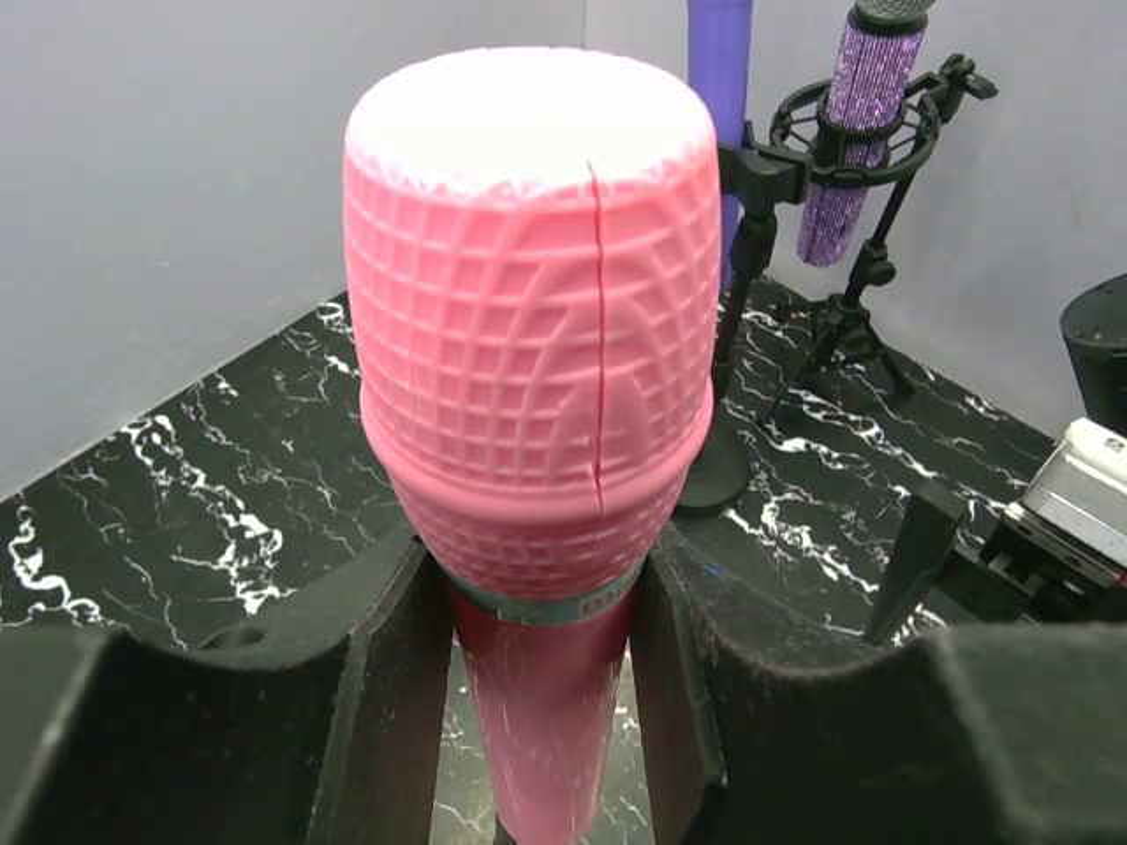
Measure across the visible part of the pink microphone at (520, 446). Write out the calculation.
Real size ≈ 3.9 cm
Endpoints: (372, 446), (699, 446)
Size in pixels = 699 - 372 = 327 px
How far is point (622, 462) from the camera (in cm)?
7.5
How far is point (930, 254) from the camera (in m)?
0.65
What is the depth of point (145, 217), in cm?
56.4
